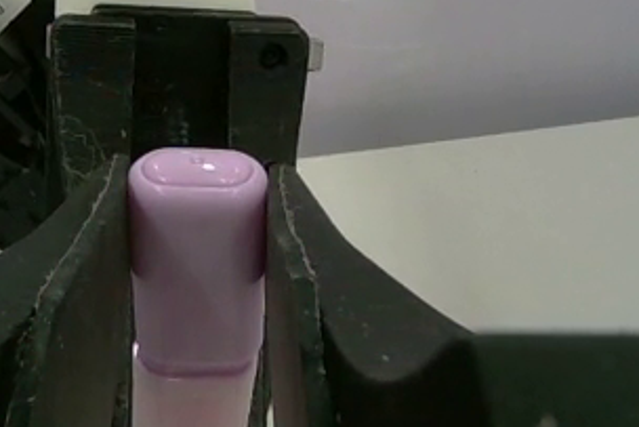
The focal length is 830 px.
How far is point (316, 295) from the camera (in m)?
0.09
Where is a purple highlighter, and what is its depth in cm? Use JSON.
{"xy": [196, 198], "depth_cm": 13.0}
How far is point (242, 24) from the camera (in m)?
0.23
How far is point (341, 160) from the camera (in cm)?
77.4
